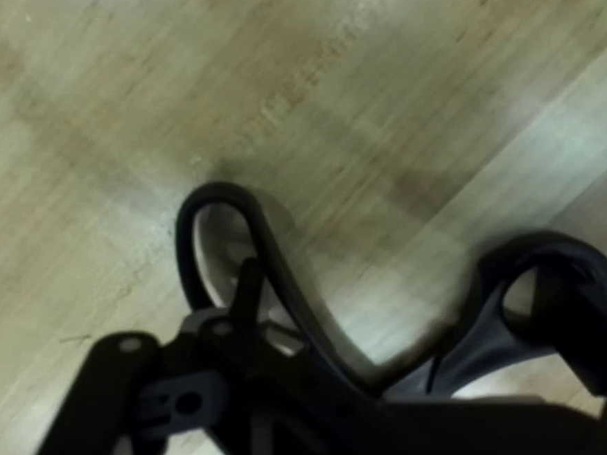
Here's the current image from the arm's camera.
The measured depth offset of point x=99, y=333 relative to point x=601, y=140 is 0.024 meters.
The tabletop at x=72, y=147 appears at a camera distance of 0.154 meters.
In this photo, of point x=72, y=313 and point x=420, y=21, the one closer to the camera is point x=420, y=21.
